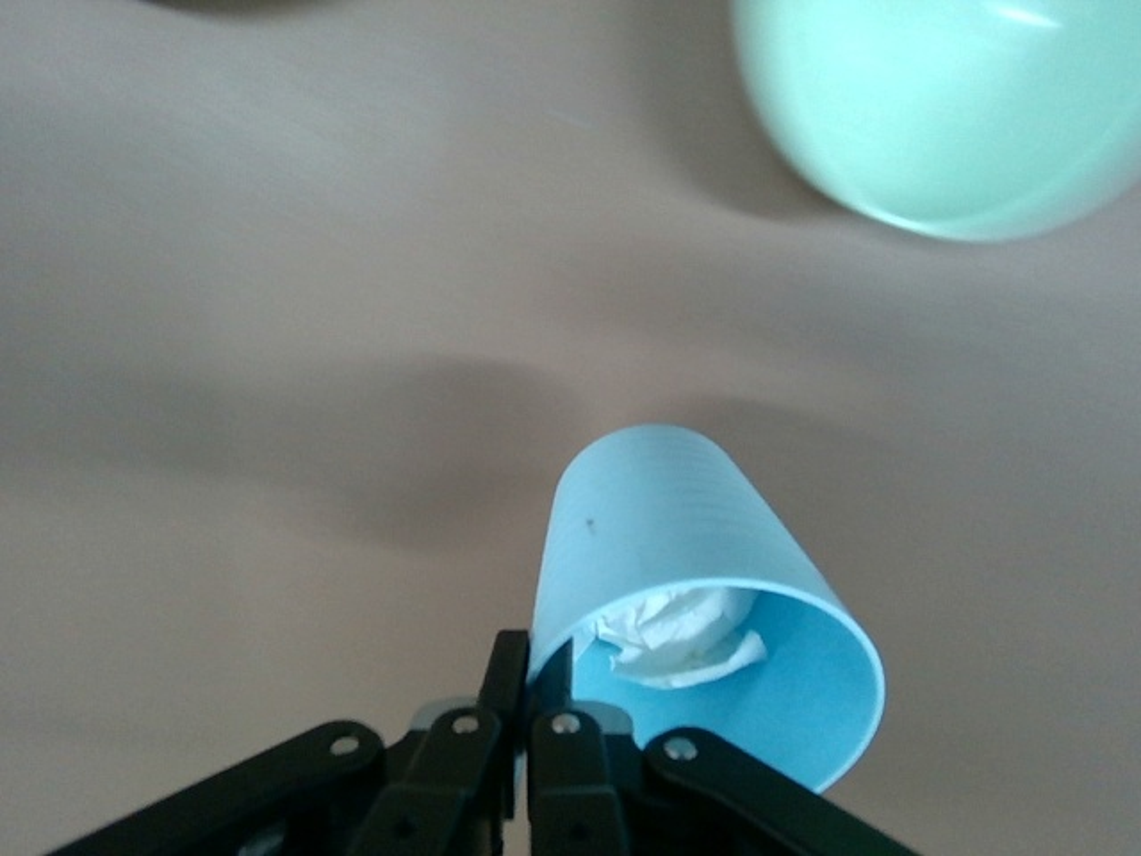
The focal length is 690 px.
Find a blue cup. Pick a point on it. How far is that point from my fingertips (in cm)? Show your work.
Where the fingertips would meet: at (532, 697), depth ≈ 16.4 cm
Blue cup: at (655, 516), depth ≈ 15.3 cm
Forward = object depth - fingertip depth = 15.3 - 16.4 = -1.1 cm
Right of the fingertips ≈ 2.8 cm
Down from the fingertips ≈ -4.4 cm
Distance = sqrt(forward^2 + right^2 + down^2) = sqrt((-1.1)^2 + 2.8^2 + (-4.4)^2) = 5.3 cm
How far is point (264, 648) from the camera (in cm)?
30.2
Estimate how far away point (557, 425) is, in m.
0.28
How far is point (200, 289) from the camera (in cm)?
25.2
